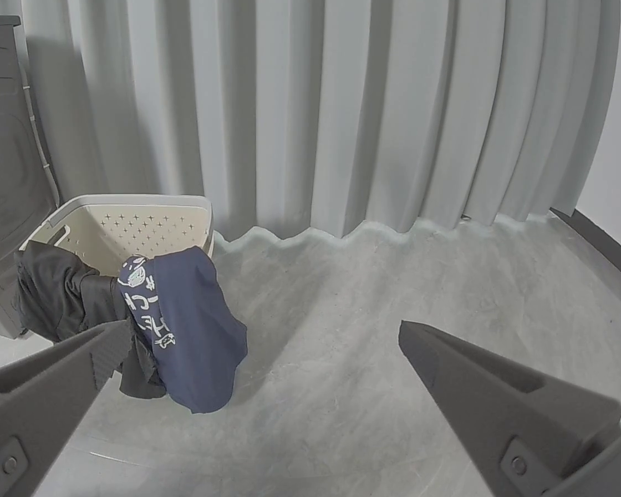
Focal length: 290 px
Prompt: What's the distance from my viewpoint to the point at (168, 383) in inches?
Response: 19.8

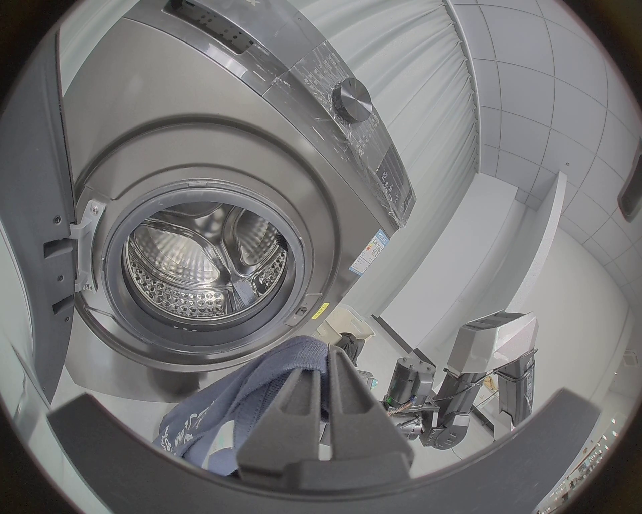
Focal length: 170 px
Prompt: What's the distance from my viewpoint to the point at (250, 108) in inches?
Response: 5.3

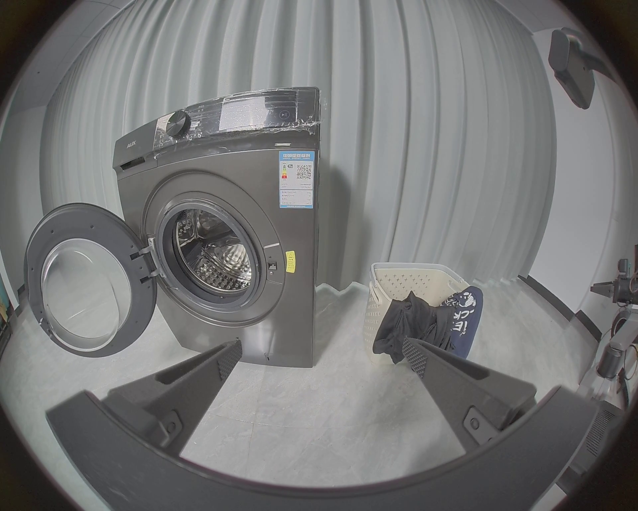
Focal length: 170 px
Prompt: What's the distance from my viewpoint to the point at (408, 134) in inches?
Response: 28.3

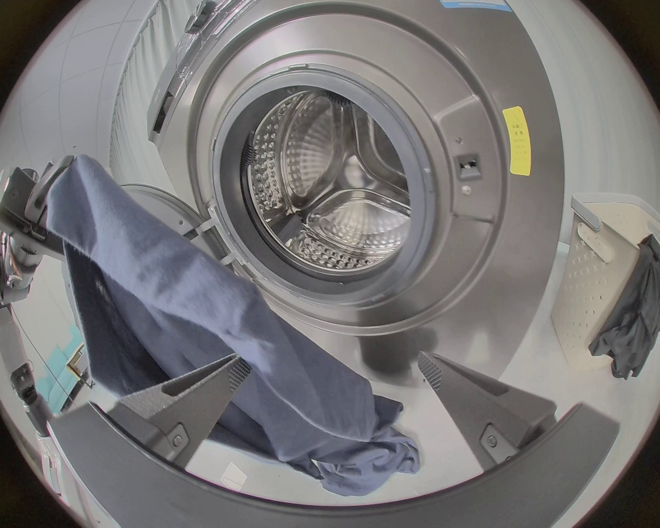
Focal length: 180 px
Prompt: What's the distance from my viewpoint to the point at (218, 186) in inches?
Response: 9.6

